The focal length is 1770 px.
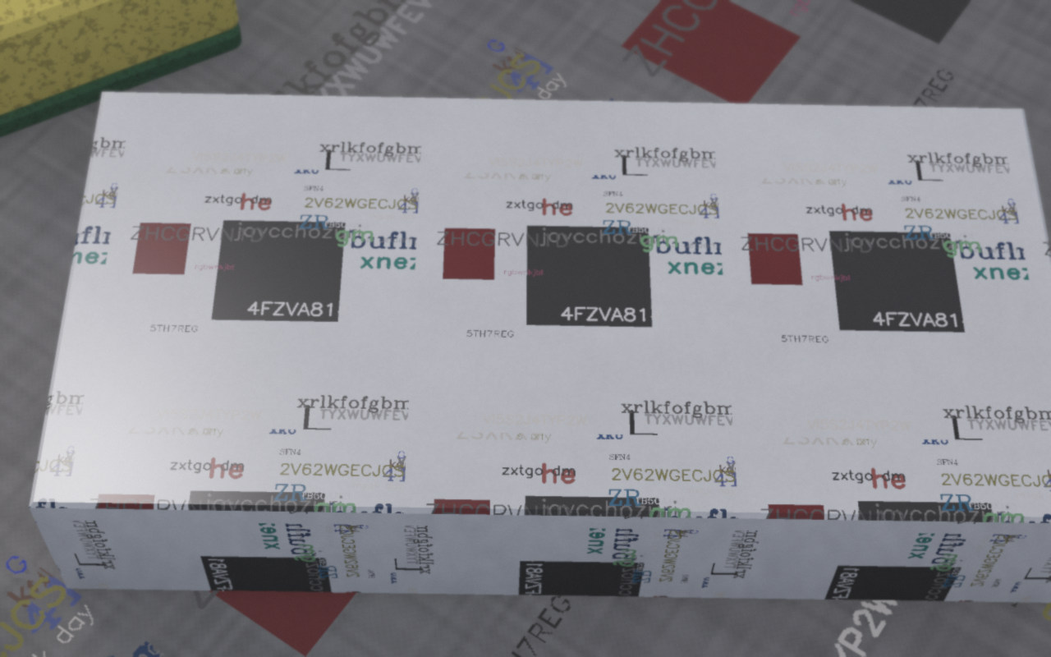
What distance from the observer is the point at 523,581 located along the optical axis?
330mm

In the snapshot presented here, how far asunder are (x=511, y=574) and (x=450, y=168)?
3.15 inches

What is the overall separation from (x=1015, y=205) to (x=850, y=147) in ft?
0.11

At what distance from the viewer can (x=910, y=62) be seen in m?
0.41

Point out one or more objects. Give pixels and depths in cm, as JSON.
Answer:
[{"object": "box", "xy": [553, 351], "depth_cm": 32.5}]

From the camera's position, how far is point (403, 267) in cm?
33.4

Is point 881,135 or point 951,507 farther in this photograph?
point 881,135

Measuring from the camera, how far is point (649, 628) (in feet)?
1.09

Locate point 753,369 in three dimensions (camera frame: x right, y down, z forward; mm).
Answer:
(42, 7, 324)

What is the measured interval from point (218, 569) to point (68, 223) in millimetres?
96

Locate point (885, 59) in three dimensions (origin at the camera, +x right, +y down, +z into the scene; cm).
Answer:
(8.4, -6.2, 41.1)

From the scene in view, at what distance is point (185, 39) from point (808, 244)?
0.494 feet

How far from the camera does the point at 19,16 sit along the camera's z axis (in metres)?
0.37

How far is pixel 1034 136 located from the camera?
0.40 metres

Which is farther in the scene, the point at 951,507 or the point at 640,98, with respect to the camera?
the point at 640,98

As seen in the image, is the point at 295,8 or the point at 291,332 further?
the point at 295,8

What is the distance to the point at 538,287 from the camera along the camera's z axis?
0.33 m

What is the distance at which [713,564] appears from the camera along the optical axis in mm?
324
